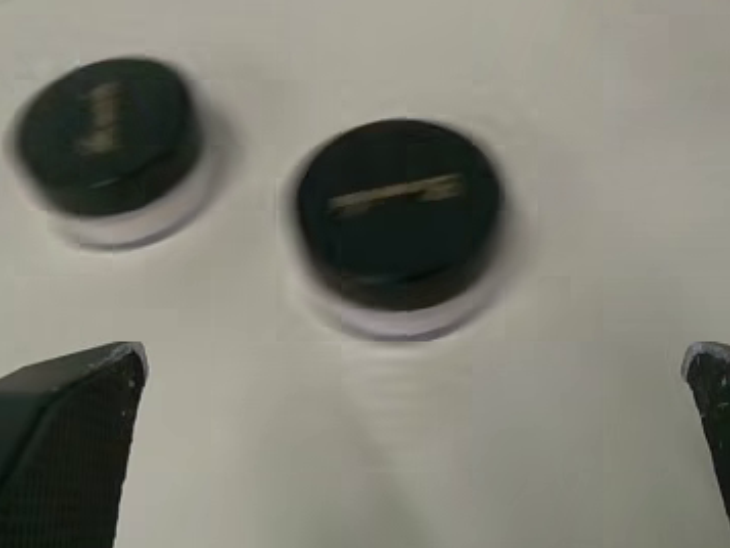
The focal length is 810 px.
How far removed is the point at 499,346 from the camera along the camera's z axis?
7.64 inches

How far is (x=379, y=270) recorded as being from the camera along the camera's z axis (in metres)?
0.182

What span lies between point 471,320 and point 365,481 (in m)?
0.050

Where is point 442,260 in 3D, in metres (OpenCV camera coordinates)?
(0.017, -0.003, 0.184)

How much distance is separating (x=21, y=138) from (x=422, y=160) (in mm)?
111

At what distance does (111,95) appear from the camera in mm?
229

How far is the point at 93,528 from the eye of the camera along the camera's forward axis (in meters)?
0.080

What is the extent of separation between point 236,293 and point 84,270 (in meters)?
0.045

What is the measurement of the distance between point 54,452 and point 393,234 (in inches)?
4.91

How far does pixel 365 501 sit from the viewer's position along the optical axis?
6.74 inches

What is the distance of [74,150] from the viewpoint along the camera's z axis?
21.6 cm

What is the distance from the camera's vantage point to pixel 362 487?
0.174 metres

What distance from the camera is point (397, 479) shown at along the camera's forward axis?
0.571ft

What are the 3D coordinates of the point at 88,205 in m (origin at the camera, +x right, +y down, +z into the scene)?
(-0.073, -0.018, 0.211)

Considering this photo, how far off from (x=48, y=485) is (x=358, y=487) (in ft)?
0.366

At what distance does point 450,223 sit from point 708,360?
97 mm

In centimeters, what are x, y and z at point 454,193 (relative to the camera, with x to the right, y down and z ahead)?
(2.1, -1.9, 19.5)

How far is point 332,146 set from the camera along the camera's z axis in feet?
0.676
